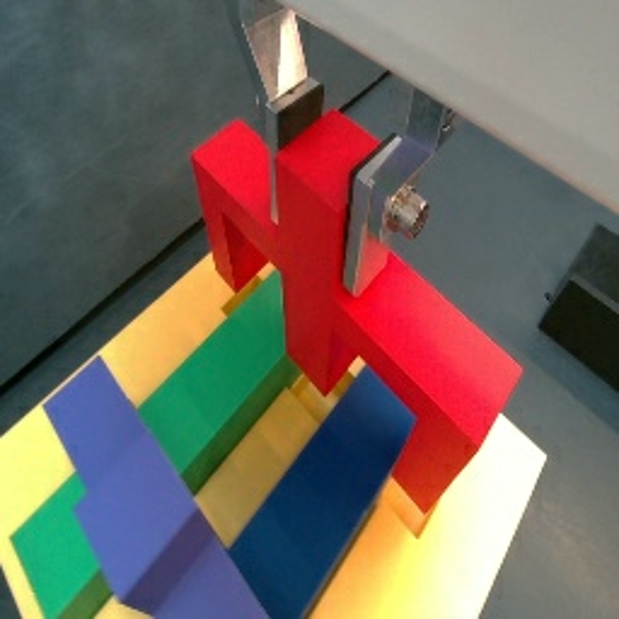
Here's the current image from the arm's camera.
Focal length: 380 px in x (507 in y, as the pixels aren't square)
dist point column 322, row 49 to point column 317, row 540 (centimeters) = 39.5
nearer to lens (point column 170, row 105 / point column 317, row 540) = point column 317, row 540
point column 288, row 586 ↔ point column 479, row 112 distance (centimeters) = 14.8
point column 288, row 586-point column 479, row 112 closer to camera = point column 479, row 112
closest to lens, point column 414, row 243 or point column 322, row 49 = point column 414, row 243
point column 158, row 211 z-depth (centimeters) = 33.4
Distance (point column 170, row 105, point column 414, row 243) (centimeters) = 24.3
